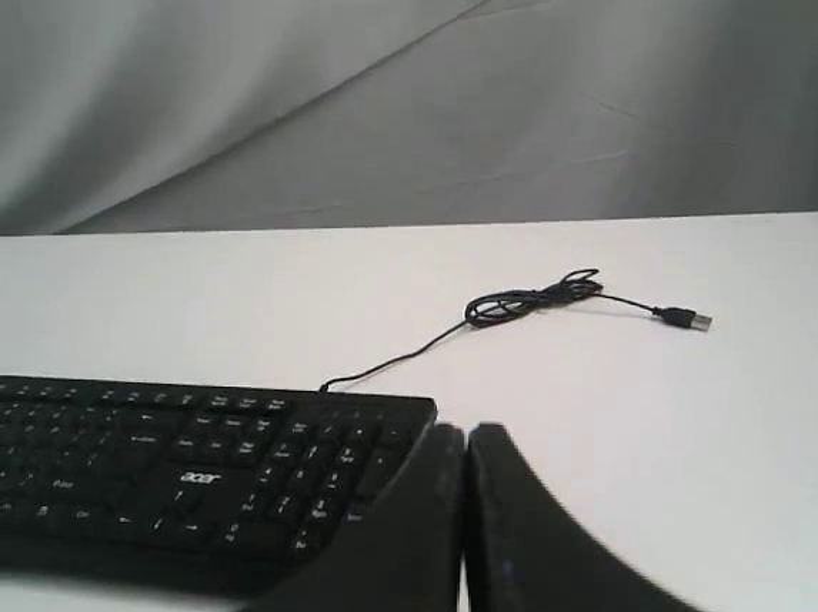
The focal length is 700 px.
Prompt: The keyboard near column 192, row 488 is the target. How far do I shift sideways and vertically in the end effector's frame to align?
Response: left by 13.0 cm, down by 12.9 cm

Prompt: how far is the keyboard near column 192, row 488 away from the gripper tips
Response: approximately 27.0 cm

